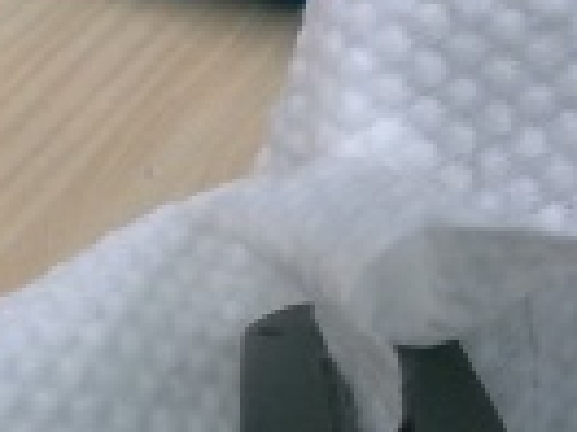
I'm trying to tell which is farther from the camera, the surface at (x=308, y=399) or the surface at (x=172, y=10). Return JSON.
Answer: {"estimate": "surface at (x=172, y=10)"}
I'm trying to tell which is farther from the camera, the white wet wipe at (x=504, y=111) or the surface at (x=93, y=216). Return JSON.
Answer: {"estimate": "surface at (x=93, y=216)"}
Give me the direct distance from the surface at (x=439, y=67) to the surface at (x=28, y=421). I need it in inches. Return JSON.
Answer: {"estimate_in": 2}
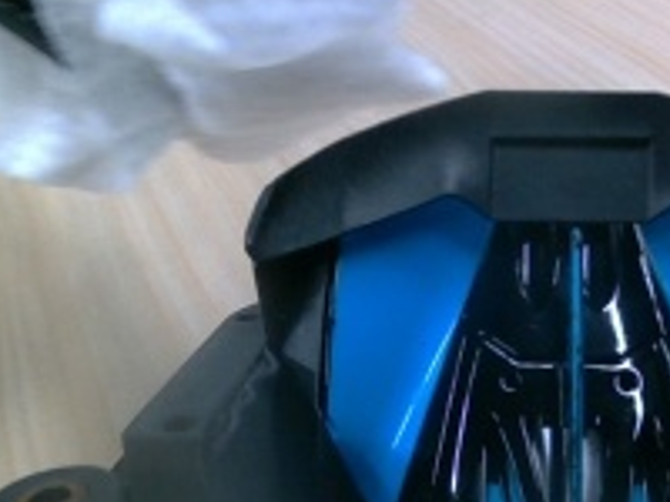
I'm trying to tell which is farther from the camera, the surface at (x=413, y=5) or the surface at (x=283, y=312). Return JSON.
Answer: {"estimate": "surface at (x=413, y=5)"}
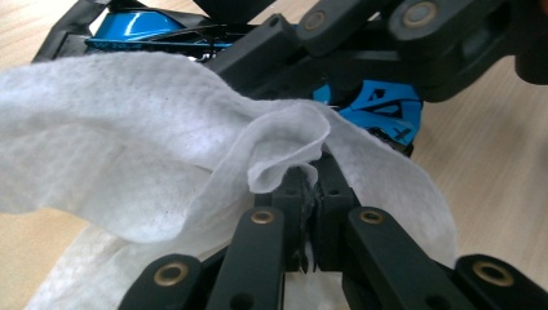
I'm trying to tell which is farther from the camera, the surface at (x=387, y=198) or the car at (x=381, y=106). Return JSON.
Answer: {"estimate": "car at (x=381, y=106)"}
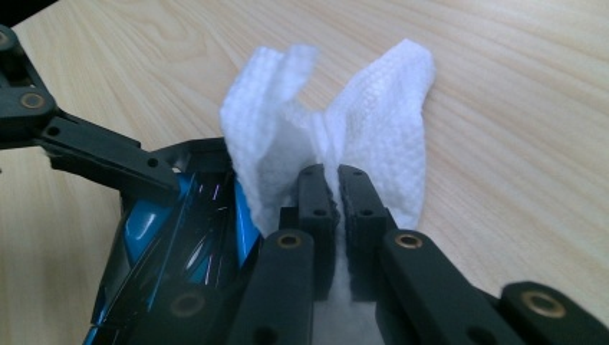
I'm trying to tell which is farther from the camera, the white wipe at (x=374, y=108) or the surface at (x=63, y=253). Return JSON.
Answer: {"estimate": "surface at (x=63, y=253)"}
